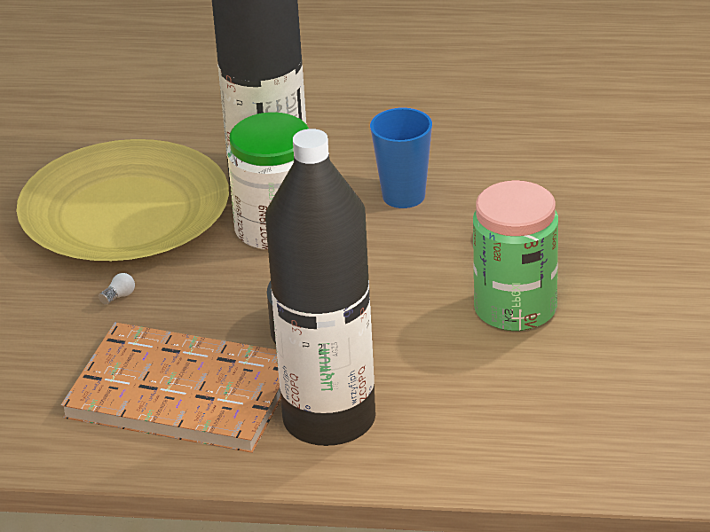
What is the distance between the camera and the plate located at (122, 199)? -> approx. 7.6 feet
What distance is the cup located at (402, 154) from the camera at? -> approx. 7.3 feet
The jar located at (516, 255) — depth? -> approx. 6.7 feet
